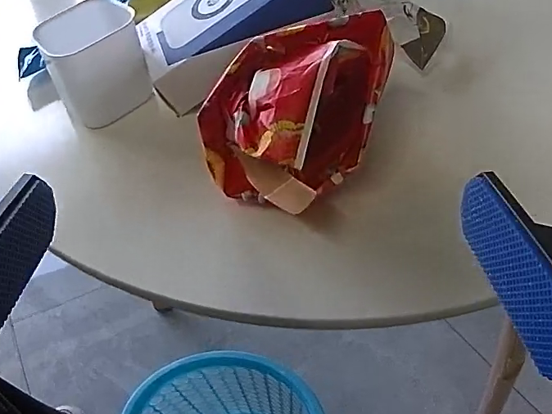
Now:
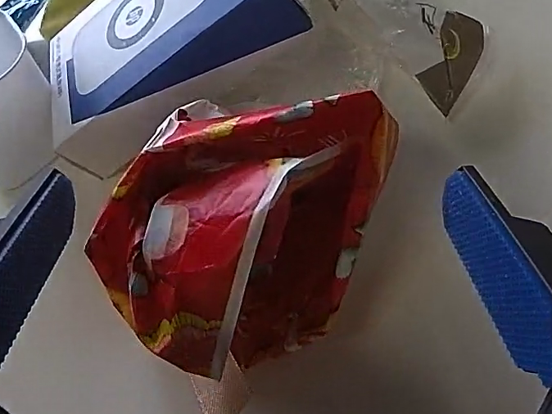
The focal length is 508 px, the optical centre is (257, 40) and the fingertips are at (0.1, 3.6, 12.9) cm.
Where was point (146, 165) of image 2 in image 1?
[246, 54]
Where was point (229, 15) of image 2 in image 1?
out of view
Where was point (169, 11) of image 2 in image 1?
out of view
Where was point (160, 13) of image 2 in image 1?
out of view
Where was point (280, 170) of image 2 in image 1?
[333, 43]
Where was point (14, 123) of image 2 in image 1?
[117, 68]
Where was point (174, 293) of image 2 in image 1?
[273, 111]
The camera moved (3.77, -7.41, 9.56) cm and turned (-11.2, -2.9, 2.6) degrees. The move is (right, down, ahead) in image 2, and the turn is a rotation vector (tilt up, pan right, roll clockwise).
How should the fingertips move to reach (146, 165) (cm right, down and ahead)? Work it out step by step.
Same point in image 1: (246, 54)
Lens distortion: small
With the camera's turn undone = (246, 54) rotated by (11.2, 2.9, -2.6) degrees = (270, -46)
Parallax in y = -46 − 165 = -211 px
Pixels from centre = -46 − 40 = -86 px
Depth = (focal length × move down − pixels from centre × move ahead) ÷ parallax = (508 × (-7.41) − (-86) × 9.56) ÷ (-211) = (-3764.28 − (-822.16)) ÷ (-211) = -2942.12 ÷ (-211) = 13.9 cm
Right of the camera ≈ -3.2 cm
Down from the camera ≈ 3.6 cm
From the fingertips = (right, down, depth) − fingertips = (-3.2, 3.6, 13.9) − (0.1, 3.6, 12.9) = (-3.3, 0.0, 1.0) cm
Between the fingers? maybe
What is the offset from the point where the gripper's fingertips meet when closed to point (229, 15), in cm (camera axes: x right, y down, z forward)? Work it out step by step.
Same point in image 1: out of view, so can't triangulate
Depth ≈ 18.3 cm
Right of the camera = (x − centre x) × depth ÷ focal length = (229 − 257) × 18.3 ÷ 508 = -1.0 cm
Down from the camera = (y − centre y) × depth ÷ focal length = (15 − 40) × 18.3 ÷ 508 = -0.9 cm
From the fingertips = (right, down, depth) − fingertips = (-1.0, -0.9, 18.3) − (0.1, 3.6, 12.9) = (-1.1, -4.5, 5.4) cm
Between the fingers? no
